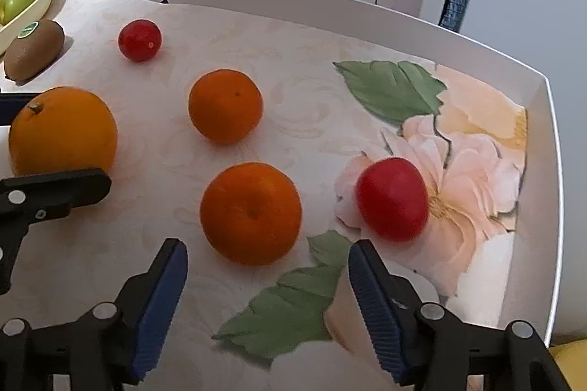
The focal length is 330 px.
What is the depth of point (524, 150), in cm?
14.0
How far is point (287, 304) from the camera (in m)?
0.117
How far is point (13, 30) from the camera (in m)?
0.241
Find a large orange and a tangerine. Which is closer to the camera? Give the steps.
Large orange: pixel (251, 212), depth ≈ 11.0 cm
Tangerine: pixel (224, 101), depth ≈ 14.6 cm
Comparison: 11.0 < 14.6
Closer: large orange
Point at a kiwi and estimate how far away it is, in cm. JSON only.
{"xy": [37, 46], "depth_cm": 20.5}
